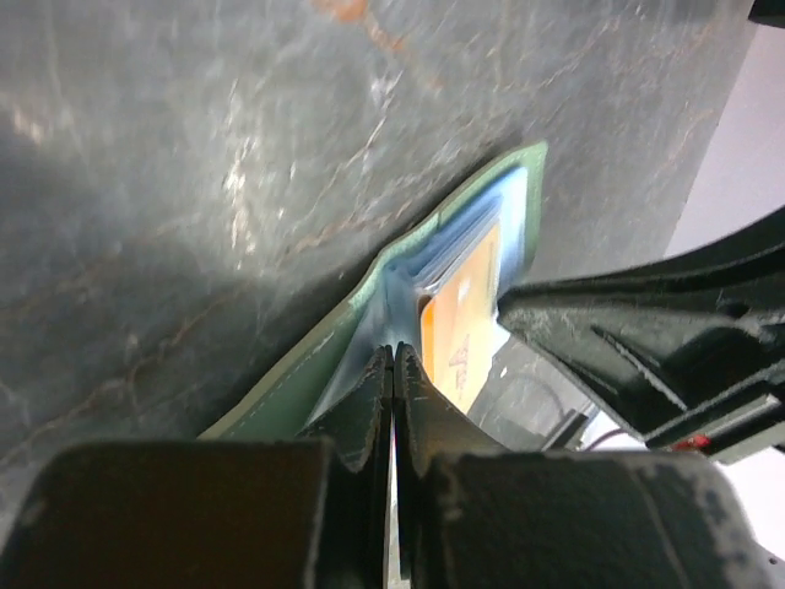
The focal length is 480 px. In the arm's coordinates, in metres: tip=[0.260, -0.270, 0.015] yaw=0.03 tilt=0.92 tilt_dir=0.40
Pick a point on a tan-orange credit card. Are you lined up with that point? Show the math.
Tan-orange credit card: at (456, 319)
Going straight down, the gripper lands at: (377, 351)
Gap right in the image ≈ 0.028 m
Gap up in the image ≈ 0.001 m
Image right, in the arm's axes = (cos(yaw), sin(yaw)) = (cos(0.03), sin(0.03)) = (1.000, 0.030)
Image up, in the arm's axes = (-sin(yaw), cos(yaw)) = (-0.030, 1.000)
Move = gap right × image right + gap up × image up = 0.028 × (1.000, 0.030) + 0.001 × (-0.030, 1.000) = (0.028, 0.002) m
Goal = tip + move = (0.260, -0.270) + (0.028, 0.002) = (0.288, -0.268) m
Length of the move = √(0.028² + 0.002²) = 0.028 m
Lined up (within 0.02 m)? 0.028 ≥ 0.02, so no
